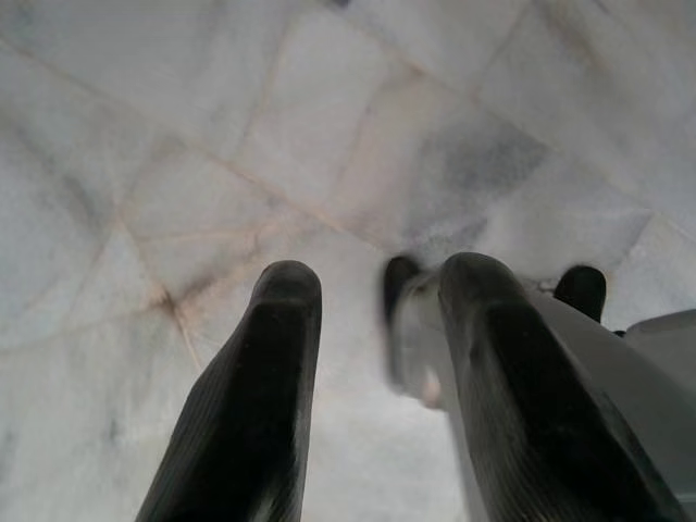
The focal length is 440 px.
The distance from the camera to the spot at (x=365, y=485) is 67.0cm.
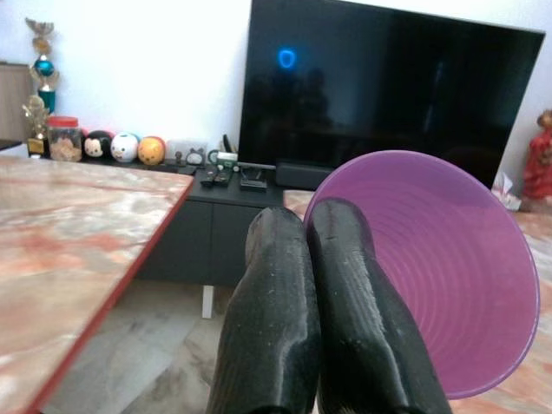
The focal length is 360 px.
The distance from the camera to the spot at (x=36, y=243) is 46.5cm.
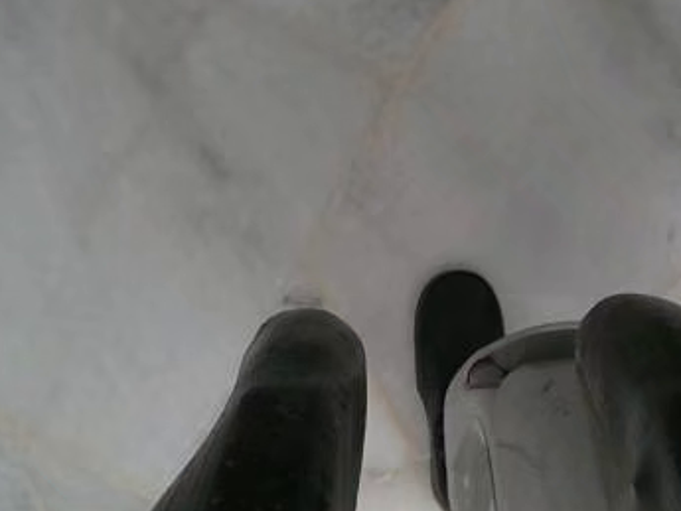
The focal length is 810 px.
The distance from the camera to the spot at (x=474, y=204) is 64.1cm.
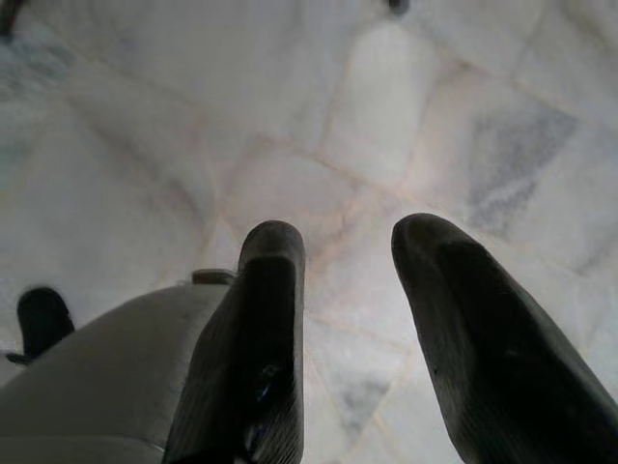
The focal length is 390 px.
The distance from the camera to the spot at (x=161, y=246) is 62.8cm.
